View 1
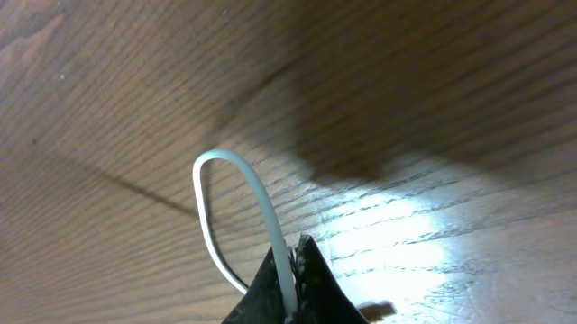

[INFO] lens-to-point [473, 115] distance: 9.6 cm.
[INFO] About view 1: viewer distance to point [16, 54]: 15.5 cm.
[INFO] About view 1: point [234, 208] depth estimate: 13.9 cm.
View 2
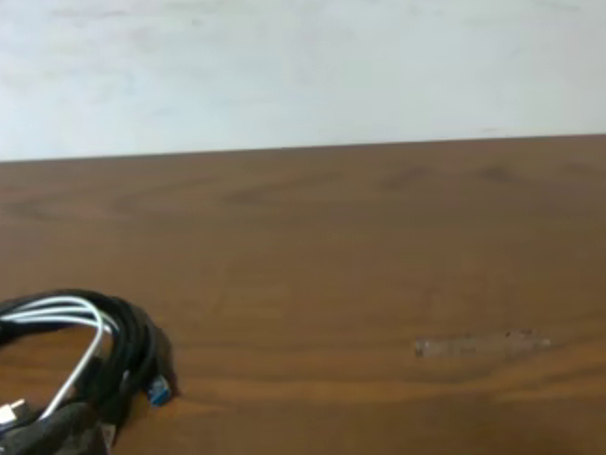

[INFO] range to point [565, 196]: 47.5 cm.
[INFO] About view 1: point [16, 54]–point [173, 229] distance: 12.5 cm.
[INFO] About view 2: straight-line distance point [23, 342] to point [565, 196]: 40.8 cm.
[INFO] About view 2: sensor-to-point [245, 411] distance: 32.9 cm.
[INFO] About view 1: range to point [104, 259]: 18.6 cm.
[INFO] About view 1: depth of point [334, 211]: 12.3 cm.
